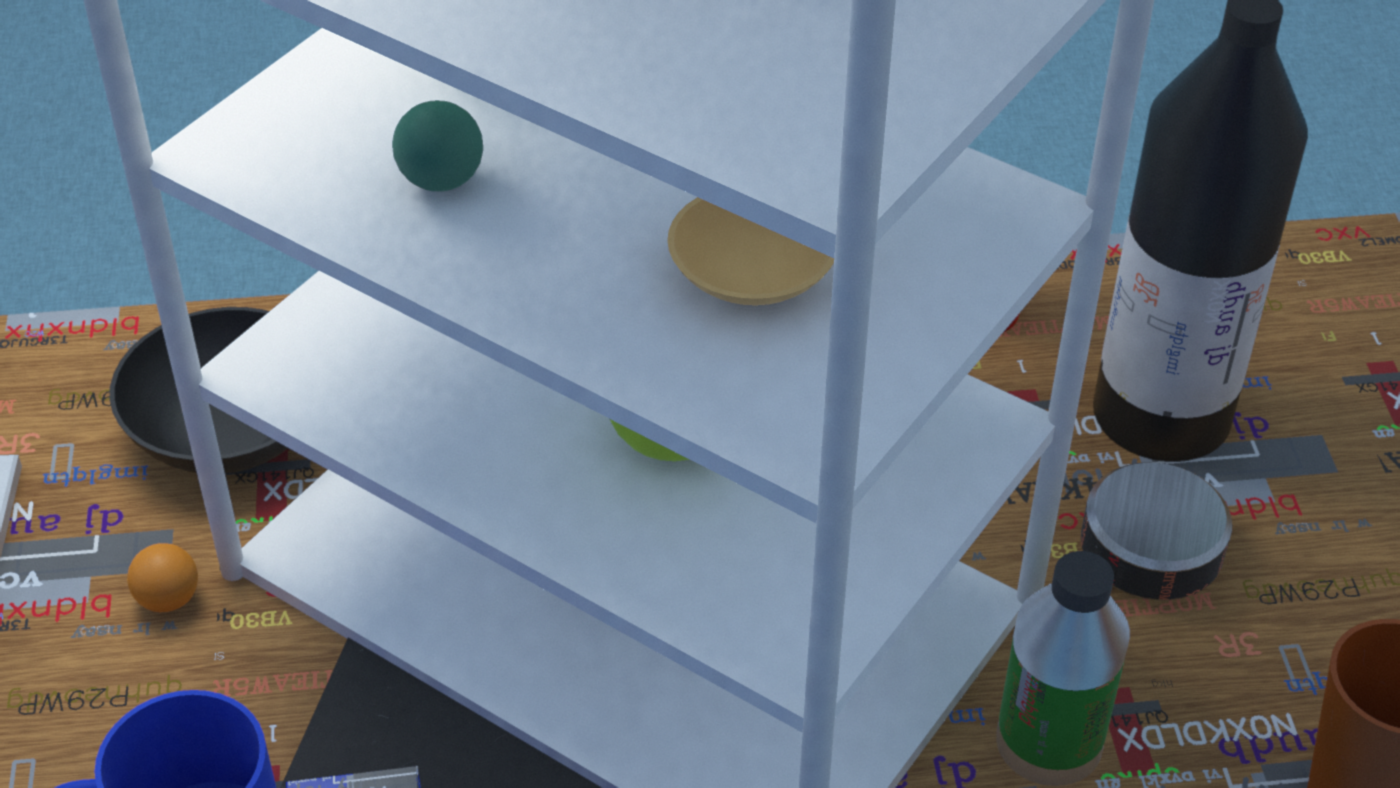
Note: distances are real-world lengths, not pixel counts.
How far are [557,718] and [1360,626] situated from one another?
43.0 centimetres

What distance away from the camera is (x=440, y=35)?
0.872 meters

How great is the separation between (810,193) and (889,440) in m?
0.156

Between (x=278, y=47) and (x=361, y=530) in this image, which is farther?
(x=278, y=47)

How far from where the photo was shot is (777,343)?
0.962m

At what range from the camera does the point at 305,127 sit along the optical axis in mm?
1068

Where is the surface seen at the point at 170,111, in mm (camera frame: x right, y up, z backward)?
(-647, 345, -2620)

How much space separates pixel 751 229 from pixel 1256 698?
0.432 m

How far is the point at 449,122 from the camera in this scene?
1.006 m

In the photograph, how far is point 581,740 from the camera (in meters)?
1.173

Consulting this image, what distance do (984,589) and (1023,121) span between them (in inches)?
57.31

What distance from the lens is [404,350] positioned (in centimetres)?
117.2

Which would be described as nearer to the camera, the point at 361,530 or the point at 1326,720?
the point at 1326,720

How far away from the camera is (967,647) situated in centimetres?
121.9

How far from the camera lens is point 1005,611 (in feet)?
4.061

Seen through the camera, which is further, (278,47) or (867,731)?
(278,47)

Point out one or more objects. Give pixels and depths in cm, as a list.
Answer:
- bottle (1201,242): 120.9 cm
- ball (437,145): 100.3 cm

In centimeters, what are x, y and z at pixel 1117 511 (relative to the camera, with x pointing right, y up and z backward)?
(24.5, -6.9, -126.1)
